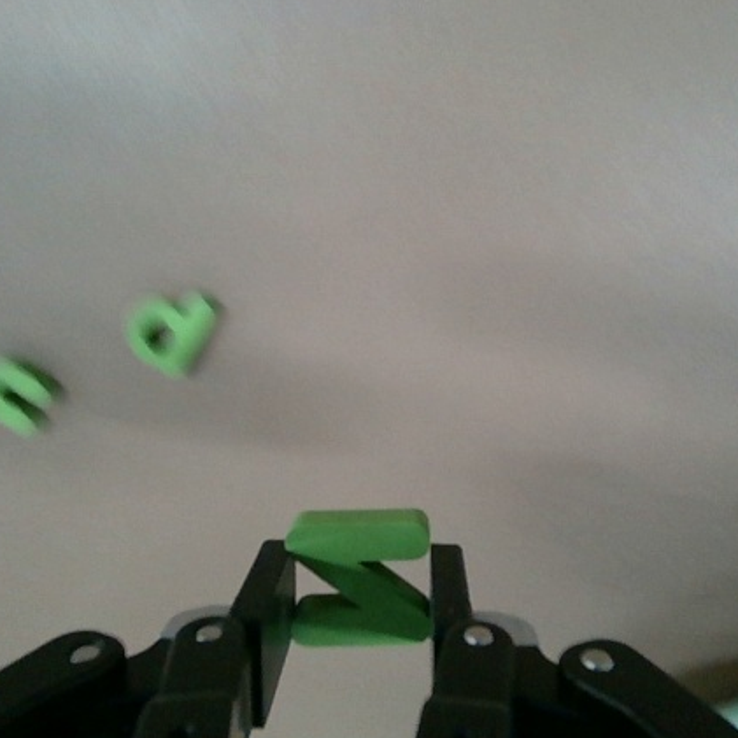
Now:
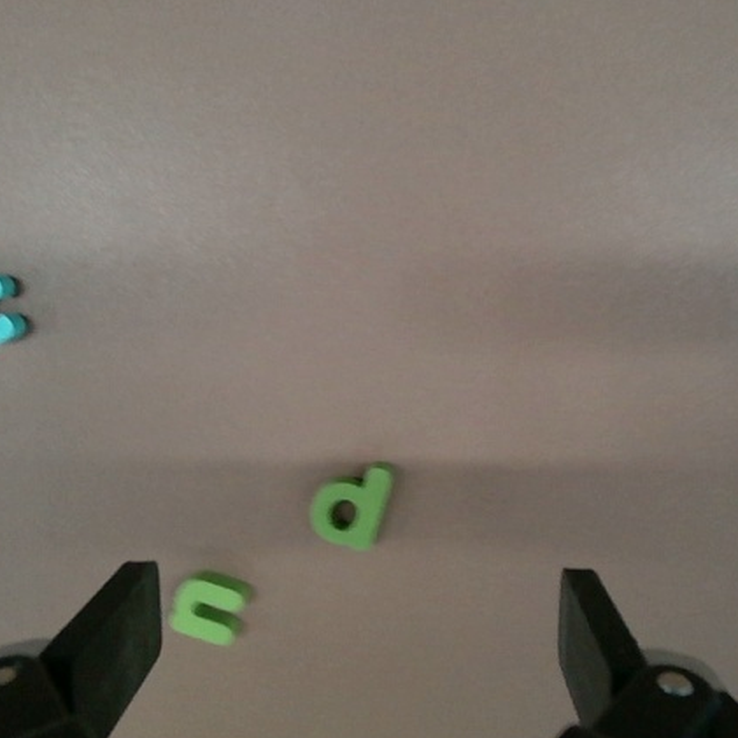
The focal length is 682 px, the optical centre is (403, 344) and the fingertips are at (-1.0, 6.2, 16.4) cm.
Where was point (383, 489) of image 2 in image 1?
[203, 327]
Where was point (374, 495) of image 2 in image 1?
[193, 329]
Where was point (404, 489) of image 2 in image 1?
[221, 333]
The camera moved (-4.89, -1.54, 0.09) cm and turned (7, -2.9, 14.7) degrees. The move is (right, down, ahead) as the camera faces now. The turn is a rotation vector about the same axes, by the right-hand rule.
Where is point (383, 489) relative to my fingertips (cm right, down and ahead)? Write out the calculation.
Same point in image 1: (203, 327)
Lens distortion: small
Corrected for the turn = (203, 327) rotated by (-7, 2.9, -14.7) degrees = (251, 456)
Parallax in x = 251 - 383 = -132 px
Pixels from centre = 251 - 403 = -152 px
Depth = (focal length * move right - pixels from centre * move ahead) / parallax = (682 * (-4.89) - (-152) * 0.09) / (-132) = (-3334.98 - (-13.68)) / (-132) = -3321.3 / (-132) = 25.2 cm
Right of the camera = (x - centre x) * depth / focal length = (383 - 403) * 25.2 / 682 = -0.7 cm
Down from the camera = (y - centre y) * depth / focal length = (489 - 344) * 25.2 / 682 = 5.4 cm
From the fingertips = (right, down, depth) - fingertips = (-0.7, 5.4, 25.2) - (-1.0, 6.2, 16.4) = (0.3, -0.8, 8.8) cm
Would the fingertips close on that exact spot? no
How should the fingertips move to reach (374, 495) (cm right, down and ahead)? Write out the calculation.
Same point in image 1: (193, 329)
Lens distortion: small
Corrected for the turn = (193, 329) rotated by (-7, 2.9, -14.7) degrees = (242, 461)
Parallax in x = 242 - 374 = -132 px
Pixels from centre = 242 - 403 = -161 px
Depth = (focal length * move right - pixels from centre * move ahead) / parallax = (682 * (-4.89) - (-161) * 0.09) / (-132) = (-3334.98 - (-14.49)) / (-132) = -3320.49 / (-132) = 25.2 cm
Right of the camera = (x - centre x) * depth / focal length = (374 - 403) * 25.2 / 682 = -1.1 cm
Down from the camera = (y - centre y) * depth / focal length = (495 - 344) * 25.2 / 682 = 5.6 cm
From the fingertips = (right, down, depth) - fingertips = (-1.1, 5.6, 25.2) - (-1.0, 6.2, 16.4) = (-0.1, -0.6, 8.8) cm
Would the fingertips close on that exact spot? no
